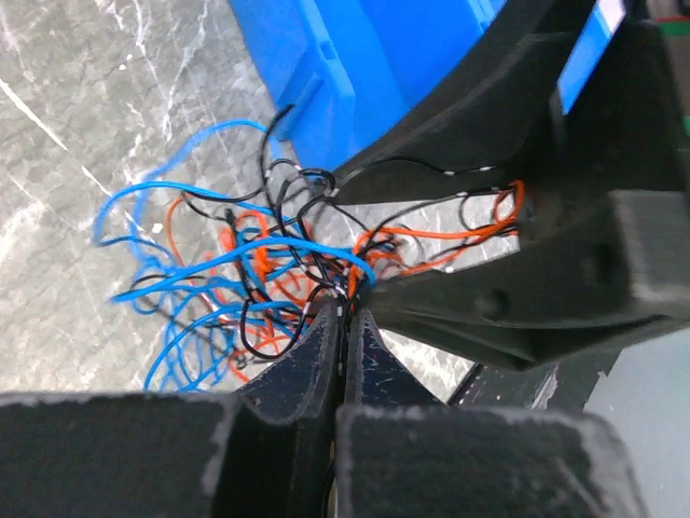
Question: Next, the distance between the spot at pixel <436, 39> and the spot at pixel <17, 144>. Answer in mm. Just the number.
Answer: 313

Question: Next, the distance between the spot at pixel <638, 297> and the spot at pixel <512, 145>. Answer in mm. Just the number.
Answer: 91

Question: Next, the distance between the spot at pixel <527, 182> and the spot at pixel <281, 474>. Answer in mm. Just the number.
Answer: 142

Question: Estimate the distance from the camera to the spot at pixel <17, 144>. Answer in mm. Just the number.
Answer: 306

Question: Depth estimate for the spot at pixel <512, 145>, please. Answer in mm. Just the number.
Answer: 152

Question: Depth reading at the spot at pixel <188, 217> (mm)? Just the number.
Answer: 338

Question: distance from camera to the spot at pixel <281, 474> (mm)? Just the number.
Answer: 51

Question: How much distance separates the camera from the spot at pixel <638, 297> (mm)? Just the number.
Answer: 73

